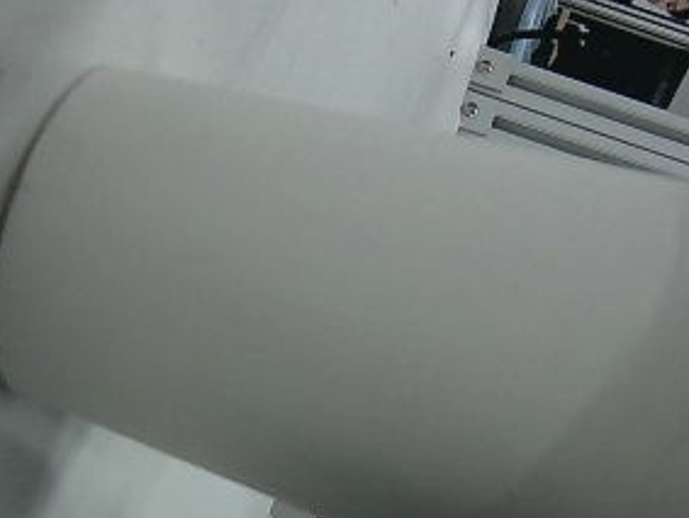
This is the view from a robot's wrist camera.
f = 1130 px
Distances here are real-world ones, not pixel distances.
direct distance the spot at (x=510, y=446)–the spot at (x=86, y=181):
0.07m
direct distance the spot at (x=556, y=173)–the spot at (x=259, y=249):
0.04m
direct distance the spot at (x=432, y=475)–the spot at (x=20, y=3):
0.08m
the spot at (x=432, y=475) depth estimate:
0.14m
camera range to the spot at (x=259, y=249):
0.15m
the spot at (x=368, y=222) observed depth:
0.15m
